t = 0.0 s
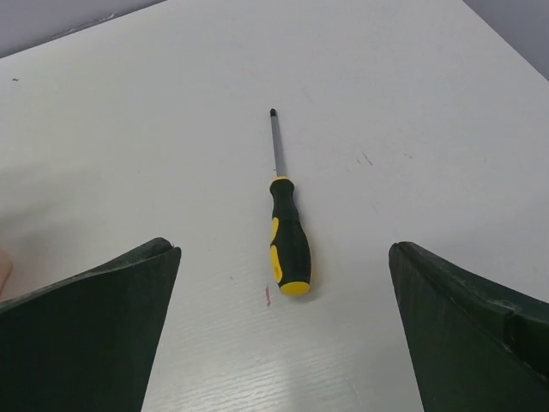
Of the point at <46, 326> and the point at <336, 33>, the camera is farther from the point at <336, 33>.
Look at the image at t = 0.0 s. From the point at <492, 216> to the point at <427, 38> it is 8.7 inches.
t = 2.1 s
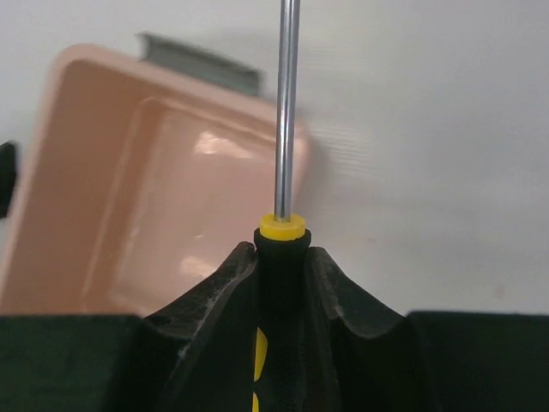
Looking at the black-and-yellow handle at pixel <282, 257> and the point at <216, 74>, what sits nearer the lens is the black-and-yellow handle at pixel <282, 257>.
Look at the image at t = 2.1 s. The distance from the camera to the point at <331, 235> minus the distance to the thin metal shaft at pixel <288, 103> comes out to 10.6 inches.
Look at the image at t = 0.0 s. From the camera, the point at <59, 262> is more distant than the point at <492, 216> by 2.5 inches.
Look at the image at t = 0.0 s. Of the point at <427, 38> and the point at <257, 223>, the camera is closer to the point at <257, 223>.
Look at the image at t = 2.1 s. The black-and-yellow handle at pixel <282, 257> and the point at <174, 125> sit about 13.1 inches from each other.
